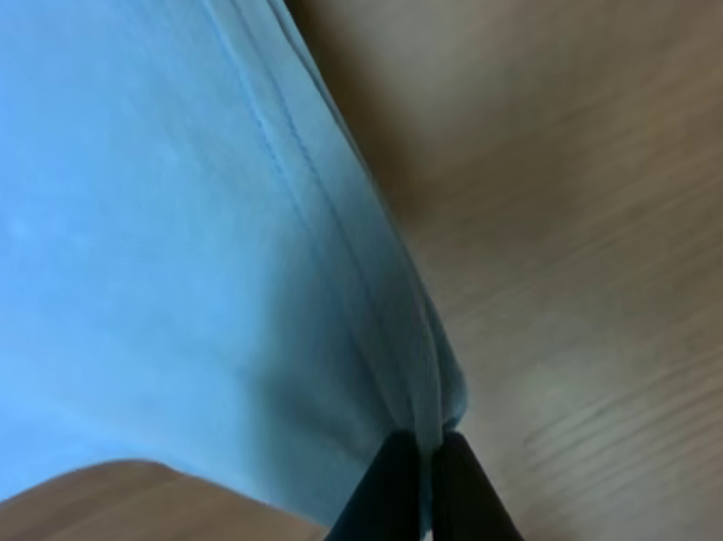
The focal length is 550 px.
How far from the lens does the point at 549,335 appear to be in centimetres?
29.5

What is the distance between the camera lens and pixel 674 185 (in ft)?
0.863

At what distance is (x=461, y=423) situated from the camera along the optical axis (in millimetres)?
317

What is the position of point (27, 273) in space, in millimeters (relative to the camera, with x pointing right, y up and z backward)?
(-157, -1, -280)

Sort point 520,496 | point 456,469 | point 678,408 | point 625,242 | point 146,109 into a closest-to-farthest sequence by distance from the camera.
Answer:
point 456,469 < point 146,109 < point 625,242 < point 678,408 < point 520,496

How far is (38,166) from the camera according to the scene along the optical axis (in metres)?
0.261

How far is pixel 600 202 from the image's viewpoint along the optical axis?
0.271 metres

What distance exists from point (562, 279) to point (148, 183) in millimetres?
211

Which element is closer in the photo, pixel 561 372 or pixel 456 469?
pixel 456 469

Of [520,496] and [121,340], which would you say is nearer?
[121,340]

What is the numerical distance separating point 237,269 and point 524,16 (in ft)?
0.598

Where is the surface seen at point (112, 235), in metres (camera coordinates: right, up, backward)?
(-0.116, 0.016, -0.272)

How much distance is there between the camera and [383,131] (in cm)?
27.4

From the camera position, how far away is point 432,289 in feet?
0.970

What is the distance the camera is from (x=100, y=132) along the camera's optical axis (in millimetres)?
255

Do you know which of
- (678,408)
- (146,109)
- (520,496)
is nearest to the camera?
(146,109)

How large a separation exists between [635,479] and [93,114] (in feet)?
1.143

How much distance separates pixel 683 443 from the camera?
1.001 feet

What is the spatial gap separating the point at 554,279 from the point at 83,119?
238 millimetres

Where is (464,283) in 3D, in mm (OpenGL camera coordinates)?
(56, -7, -292)

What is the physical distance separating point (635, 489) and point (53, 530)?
0.366 metres

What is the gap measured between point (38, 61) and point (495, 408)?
0.280 metres

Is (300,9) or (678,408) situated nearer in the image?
(300,9)
